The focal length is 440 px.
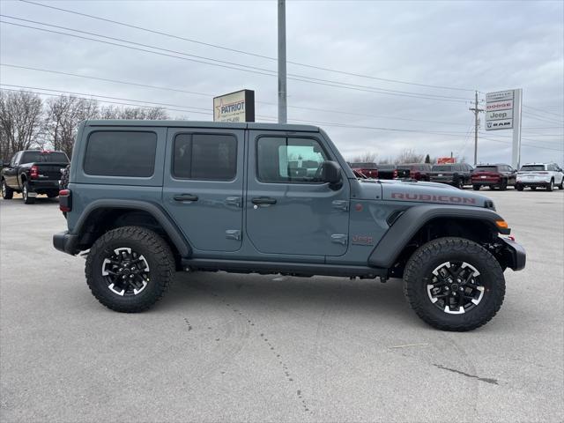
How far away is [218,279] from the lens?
5.88 meters

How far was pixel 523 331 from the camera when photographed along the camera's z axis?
4062 mm

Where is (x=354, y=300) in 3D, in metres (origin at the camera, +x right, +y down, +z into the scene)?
(0.83, 1.02, 5.02)

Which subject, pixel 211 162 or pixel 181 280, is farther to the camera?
pixel 181 280

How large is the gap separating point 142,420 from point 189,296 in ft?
8.31

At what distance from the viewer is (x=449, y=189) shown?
4445 mm

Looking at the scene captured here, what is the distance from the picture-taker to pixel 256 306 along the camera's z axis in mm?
4766

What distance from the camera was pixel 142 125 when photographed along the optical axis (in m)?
4.56

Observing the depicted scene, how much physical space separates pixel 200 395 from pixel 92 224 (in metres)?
2.52

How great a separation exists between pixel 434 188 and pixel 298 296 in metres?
1.96

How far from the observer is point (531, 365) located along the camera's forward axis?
3359 millimetres

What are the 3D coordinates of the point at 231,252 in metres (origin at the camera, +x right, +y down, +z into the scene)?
(-0.51, 0.41, 4.46)

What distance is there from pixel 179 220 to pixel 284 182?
113 centimetres

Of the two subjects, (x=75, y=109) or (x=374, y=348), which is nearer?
(x=374, y=348)

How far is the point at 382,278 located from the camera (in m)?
4.41

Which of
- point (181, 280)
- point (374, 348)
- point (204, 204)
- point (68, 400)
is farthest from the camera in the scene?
point (181, 280)

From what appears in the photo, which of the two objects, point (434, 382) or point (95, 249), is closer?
point (434, 382)

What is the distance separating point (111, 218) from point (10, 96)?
6555 centimetres

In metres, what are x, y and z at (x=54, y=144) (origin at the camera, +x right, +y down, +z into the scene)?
(-30.81, -9.00, 59.56)

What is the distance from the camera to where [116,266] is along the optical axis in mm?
4520

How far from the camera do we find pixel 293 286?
5.57 metres

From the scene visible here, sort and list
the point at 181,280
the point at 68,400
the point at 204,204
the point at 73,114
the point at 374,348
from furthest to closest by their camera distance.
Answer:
the point at 73,114
the point at 181,280
the point at 204,204
the point at 374,348
the point at 68,400

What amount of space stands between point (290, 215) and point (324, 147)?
2.46 ft
